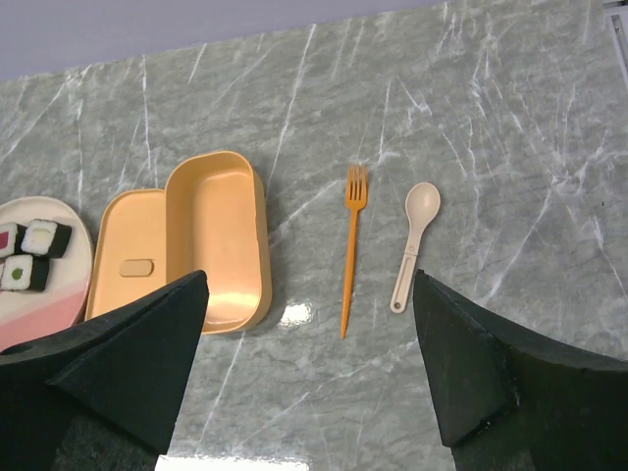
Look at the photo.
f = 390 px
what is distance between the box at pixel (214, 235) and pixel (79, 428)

around 0.367 m

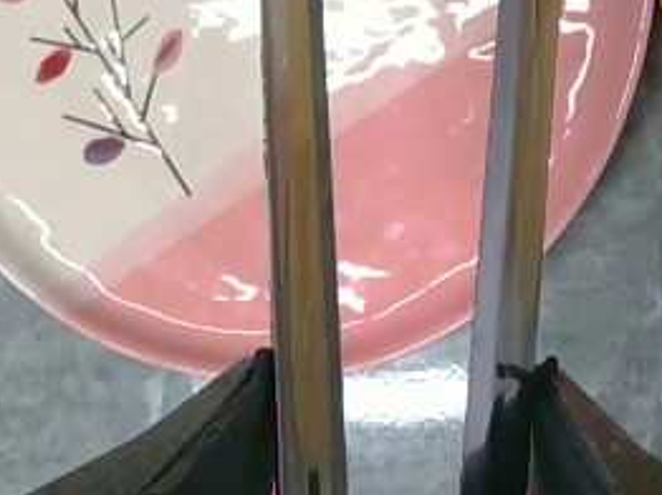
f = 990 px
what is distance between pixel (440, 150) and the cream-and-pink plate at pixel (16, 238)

around 0.125 m

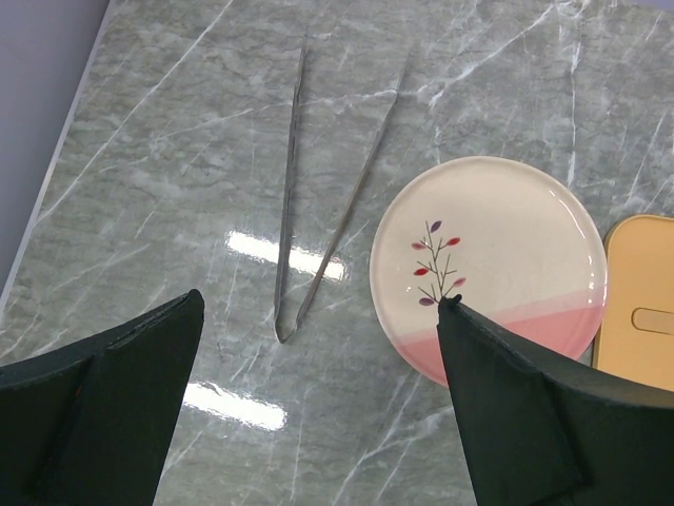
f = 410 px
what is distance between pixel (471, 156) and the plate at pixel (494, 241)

around 0.083 m

